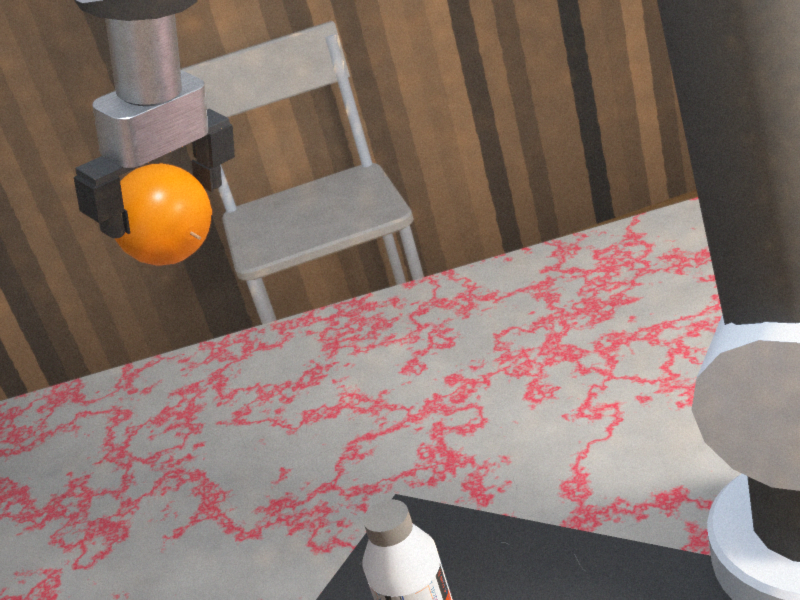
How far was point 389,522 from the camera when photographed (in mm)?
683

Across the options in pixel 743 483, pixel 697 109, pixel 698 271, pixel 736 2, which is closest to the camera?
pixel 736 2

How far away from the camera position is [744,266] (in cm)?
58.2

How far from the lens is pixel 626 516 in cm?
80.1

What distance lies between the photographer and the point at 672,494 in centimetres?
80.8

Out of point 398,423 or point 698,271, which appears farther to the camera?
point 698,271

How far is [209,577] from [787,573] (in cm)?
44.1

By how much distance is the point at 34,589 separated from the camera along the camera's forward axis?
2.955 ft

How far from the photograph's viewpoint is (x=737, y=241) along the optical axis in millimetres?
577

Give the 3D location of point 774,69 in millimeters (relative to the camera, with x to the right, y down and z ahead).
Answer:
(182, -112, 520)

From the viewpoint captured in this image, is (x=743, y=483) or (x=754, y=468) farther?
(x=743, y=483)

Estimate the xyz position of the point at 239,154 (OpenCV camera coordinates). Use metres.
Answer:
(-0.433, -0.392, 2.887)

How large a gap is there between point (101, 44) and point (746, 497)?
2.315 m

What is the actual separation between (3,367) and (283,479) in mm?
2275

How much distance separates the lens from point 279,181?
9.669ft

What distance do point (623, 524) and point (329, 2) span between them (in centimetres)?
221.5

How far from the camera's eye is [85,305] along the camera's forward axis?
2967 millimetres
